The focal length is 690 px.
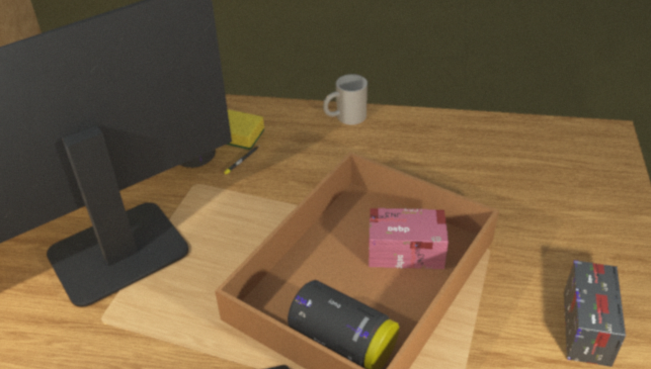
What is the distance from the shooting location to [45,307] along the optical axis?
1.155 m

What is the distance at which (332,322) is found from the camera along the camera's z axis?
1.019 metres

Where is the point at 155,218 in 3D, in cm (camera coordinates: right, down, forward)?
(-31.9, 6.3, 129.1)

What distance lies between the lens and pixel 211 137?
121.8 centimetres

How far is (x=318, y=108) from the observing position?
1.555m

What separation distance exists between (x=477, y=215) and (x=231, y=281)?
0.445 meters

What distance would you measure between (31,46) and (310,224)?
1.869 feet

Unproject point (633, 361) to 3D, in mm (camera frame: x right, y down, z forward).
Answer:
(464, 266, 1059)

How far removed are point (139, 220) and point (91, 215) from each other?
17.2 centimetres

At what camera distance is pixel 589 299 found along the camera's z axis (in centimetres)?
104.6

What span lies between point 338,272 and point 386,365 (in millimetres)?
198

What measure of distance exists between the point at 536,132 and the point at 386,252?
20.02 inches

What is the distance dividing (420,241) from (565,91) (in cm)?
171.7

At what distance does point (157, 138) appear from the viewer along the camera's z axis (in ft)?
3.769

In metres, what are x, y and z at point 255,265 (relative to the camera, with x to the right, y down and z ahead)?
(-0.117, 0.134, 1.147)

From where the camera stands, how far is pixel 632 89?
263.1 cm

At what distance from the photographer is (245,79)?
9.009ft

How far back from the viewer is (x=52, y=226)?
1.297m
